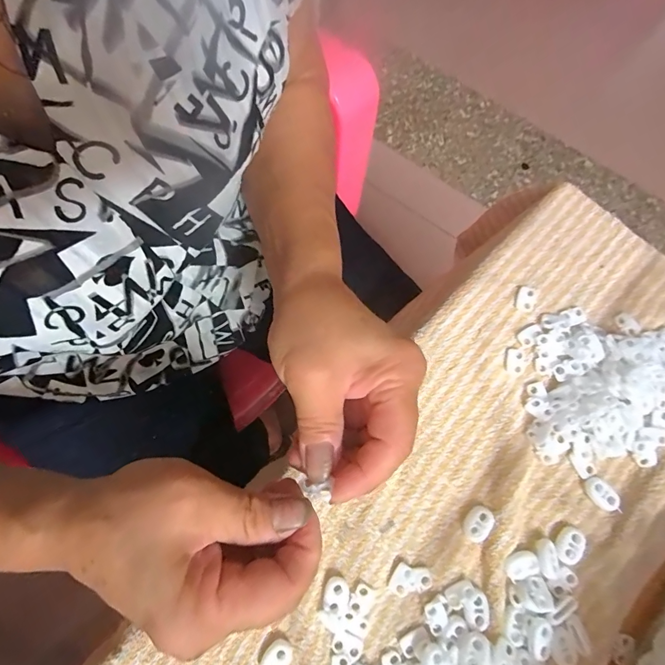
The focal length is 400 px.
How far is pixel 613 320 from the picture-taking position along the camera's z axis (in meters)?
0.301

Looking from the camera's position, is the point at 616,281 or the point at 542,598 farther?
the point at 616,281

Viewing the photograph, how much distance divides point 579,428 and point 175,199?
287 millimetres

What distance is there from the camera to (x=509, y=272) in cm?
30.4

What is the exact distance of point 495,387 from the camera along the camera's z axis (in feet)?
0.919

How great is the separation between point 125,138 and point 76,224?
40 millimetres

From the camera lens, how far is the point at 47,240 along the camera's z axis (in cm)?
15.6

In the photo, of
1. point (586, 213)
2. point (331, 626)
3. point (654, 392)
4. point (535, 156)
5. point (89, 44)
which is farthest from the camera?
point (535, 156)

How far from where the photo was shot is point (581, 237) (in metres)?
0.317

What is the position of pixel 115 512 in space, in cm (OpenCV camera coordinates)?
(-8.3, 6.9, 14.6)

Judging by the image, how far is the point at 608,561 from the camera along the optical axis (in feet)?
0.850

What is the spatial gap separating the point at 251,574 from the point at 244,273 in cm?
22.5

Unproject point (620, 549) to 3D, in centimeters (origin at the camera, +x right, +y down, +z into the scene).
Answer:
(18.4, 13.9, 25.9)

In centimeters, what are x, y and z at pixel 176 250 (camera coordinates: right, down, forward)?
(-8.3, -4.3, 20.7)

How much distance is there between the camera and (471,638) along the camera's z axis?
0.235 meters

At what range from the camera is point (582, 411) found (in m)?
0.273

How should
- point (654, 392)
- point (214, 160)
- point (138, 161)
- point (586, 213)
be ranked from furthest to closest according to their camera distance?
1. point (586, 213)
2. point (654, 392)
3. point (214, 160)
4. point (138, 161)

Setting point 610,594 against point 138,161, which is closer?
point 138,161

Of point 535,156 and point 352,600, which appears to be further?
point 535,156

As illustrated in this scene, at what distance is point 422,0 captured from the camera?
5.815ft

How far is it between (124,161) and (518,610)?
0.325 meters

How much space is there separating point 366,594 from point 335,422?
13.2cm

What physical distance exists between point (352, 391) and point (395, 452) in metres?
0.033
